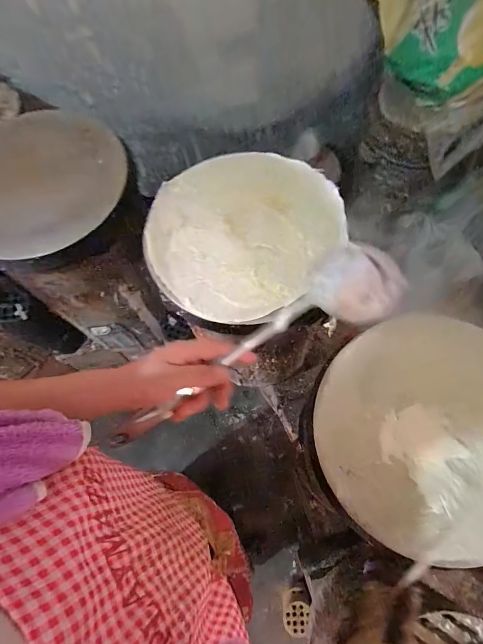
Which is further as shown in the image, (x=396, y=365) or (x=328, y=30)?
(x=328, y=30)

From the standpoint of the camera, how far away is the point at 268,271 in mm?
603

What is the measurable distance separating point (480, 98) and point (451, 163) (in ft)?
0.543

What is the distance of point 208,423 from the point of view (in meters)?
1.289

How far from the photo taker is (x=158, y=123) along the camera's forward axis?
1295 millimetres

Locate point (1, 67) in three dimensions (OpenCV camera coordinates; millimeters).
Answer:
(-584, -598, 1002)

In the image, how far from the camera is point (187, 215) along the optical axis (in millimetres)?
653

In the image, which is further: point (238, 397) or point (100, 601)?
point (238, 397)

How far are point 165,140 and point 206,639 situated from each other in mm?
1454

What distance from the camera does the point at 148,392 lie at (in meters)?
0.331

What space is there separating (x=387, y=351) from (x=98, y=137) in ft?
2.453

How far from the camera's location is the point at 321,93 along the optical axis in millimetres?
1406

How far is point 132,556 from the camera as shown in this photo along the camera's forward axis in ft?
0.741

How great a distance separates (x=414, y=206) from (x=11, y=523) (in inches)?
58.69

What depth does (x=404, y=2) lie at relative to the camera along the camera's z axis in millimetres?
1069

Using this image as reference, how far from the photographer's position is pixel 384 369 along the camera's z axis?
1.644 feet

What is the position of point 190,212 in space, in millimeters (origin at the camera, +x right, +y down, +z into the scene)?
(-87, -185, 660)

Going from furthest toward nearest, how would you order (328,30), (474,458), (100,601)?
1. (328,30)
2. (474,458)
3. (100,601)

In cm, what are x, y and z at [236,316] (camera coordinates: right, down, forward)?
(-0.3, 0.3, 57.7)

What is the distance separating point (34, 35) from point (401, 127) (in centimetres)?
102.5

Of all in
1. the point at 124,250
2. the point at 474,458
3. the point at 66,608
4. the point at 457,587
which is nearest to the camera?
the point at 66,608

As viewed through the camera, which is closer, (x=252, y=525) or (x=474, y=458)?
(x=474, y=458)

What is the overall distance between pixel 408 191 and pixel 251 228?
0.911 meters
